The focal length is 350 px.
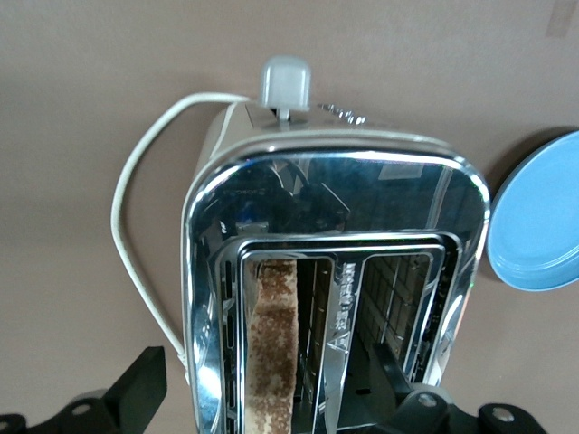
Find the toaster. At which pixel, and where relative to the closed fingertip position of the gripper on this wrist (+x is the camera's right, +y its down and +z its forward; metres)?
(335, 271), offset (0.031, -0.038, 0.006)

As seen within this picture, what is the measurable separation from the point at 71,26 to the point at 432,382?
1.167ft

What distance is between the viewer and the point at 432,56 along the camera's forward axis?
316mm

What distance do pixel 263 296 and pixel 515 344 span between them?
0.499 meters

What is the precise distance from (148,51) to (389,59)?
0.667 feet

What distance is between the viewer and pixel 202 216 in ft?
0.486

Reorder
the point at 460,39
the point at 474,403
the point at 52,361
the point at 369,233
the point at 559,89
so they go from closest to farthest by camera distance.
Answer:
the point at 369,233, the point at 460,39, the point at 559,89, the point at 52,361, the point at 474,403

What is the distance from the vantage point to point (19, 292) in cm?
33.7

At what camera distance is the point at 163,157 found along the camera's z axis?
0.311 meters

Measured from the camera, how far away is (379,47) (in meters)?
0.305

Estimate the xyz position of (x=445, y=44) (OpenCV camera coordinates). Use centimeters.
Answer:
(13.8, -15.9, 31.3)

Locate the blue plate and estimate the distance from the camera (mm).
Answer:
(538,226), 410 mm

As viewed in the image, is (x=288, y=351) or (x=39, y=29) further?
(x=39, y=29)

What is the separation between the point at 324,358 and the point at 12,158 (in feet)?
0.975

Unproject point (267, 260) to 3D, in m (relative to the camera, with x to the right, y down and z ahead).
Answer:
(-0.012, 0.019, 0.166)

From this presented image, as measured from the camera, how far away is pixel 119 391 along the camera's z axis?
0.115 meters

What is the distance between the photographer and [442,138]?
0.351 meters

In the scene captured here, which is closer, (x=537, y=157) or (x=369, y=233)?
(x=369, y=233)

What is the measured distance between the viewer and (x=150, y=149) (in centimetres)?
30.6
